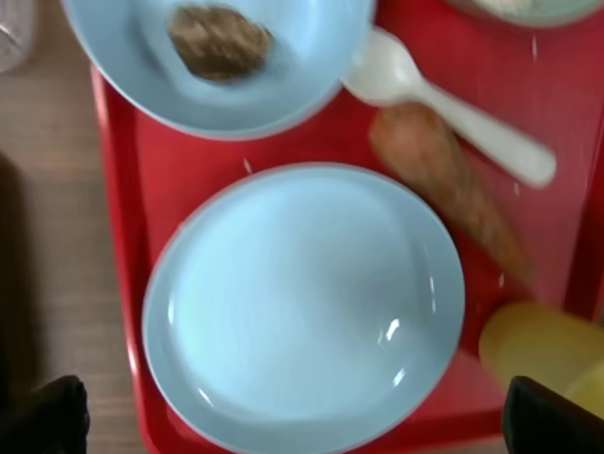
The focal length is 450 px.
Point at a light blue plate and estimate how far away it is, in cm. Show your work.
Pixel: (305, 300)
Endpoints: (158, 385), (450, 238)
Size in the image = √((450 - 158)² + (385 - 238)²) = 327 px
Real size ≈ 18.2 cm
Depth = focal length · real size / size in the image = 450 · 18.2 / 327 = 25.0 cm
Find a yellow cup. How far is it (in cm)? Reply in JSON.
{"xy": [583, 364], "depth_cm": 22.1}
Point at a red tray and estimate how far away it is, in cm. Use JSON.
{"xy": [562, 80], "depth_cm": 25.7}
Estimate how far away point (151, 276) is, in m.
0.248
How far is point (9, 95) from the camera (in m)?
0.213
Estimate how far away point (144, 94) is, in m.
0.191
